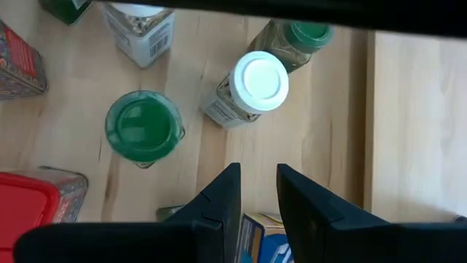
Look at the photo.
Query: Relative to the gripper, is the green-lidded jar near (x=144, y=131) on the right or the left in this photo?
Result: left
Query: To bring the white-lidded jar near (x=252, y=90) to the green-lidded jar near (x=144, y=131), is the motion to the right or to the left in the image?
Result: left
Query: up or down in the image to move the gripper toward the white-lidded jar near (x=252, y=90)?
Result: up
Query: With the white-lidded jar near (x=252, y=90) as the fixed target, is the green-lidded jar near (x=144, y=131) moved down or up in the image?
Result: up
